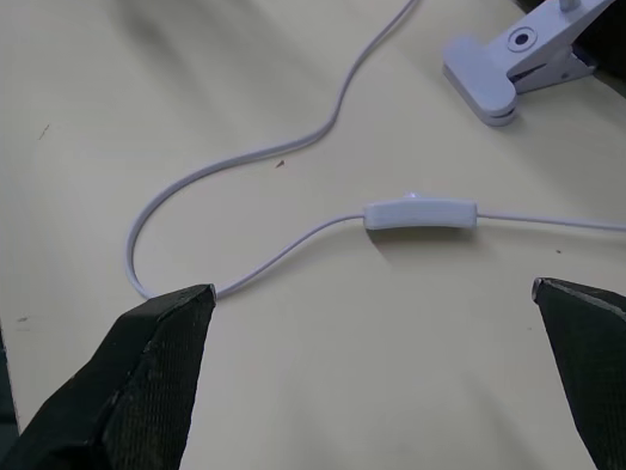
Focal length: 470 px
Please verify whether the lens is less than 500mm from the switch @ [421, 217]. Yes
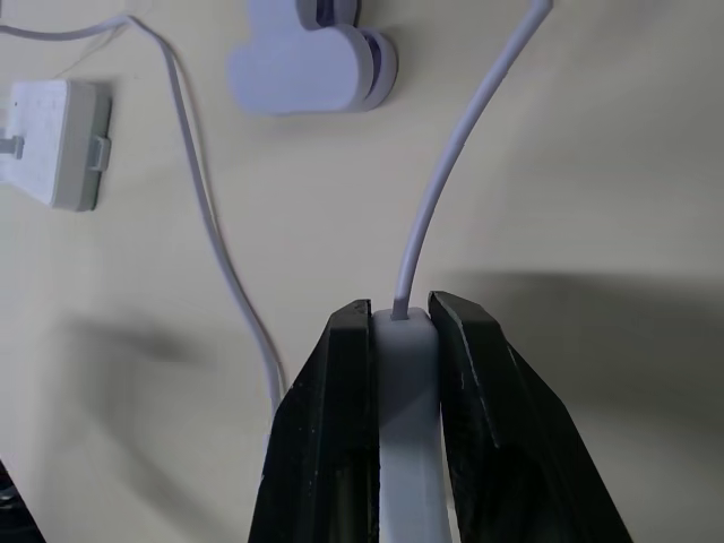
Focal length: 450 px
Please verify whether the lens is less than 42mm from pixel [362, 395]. No
